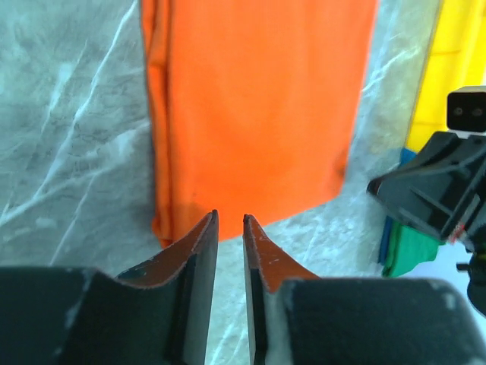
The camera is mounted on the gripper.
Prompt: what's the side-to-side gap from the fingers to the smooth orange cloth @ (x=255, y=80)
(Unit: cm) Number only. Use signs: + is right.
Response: +1.4

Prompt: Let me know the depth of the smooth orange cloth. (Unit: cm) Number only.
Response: 21.1

